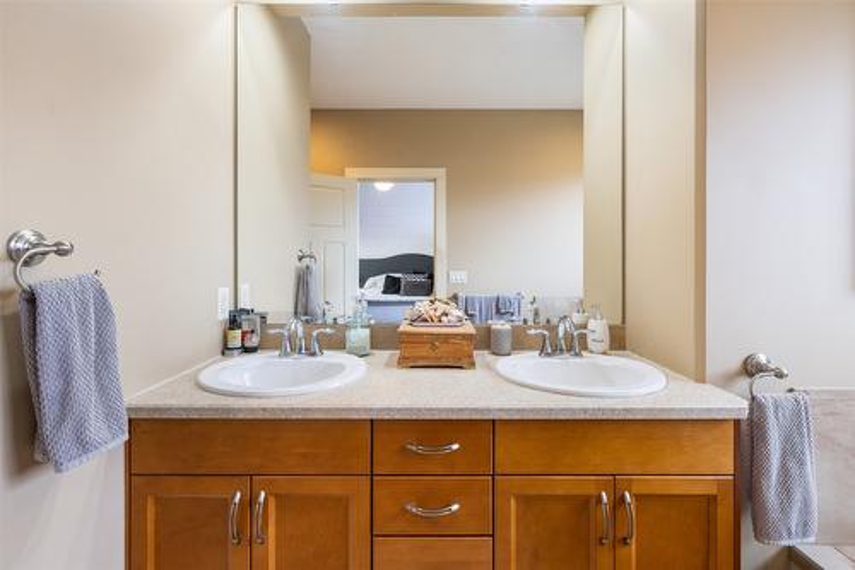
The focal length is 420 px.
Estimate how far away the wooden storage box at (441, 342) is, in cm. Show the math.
Endpoints: (398, 345), (475, 345)
Physical size ≈ 25.2 cm
Size in the image = 475 − 398 = 77 px
Depth = focal length × physical size ÷ size in the image = 420 × 25.2 ÷ 77 = 137.5 cm
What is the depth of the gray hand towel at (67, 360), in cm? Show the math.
Endpoints: (60, 277), (80, 464)
Physical size ≈ 35.4 cm
Size in the image = √((80 − 60)² + (464 − 277)²) = 188 px
Depth = focal length × physical size ÷ size in the image = 420 × 35.4 ÷ 188 = 79.1 cm
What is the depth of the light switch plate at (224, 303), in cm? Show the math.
Endpoints: (224, 286), (224, 319)
Physical size ≈ 12.0 cm
Size in the image = 319 − 286 = 33 px
Depth = focal length × physical size ÷ size in the image = 420 × 12.0 ÷ 33 = 152.7 cm
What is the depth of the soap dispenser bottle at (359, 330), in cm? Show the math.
Endpoints: (358, 297), (358, 356)
Physical size ≈ 22.1 cm
Size in the image = 356 − 297 = 59 px
Depth = focal length × physical size ÷ size in the image = 420 × 22.1 ÷ 59 = 157.3 cm
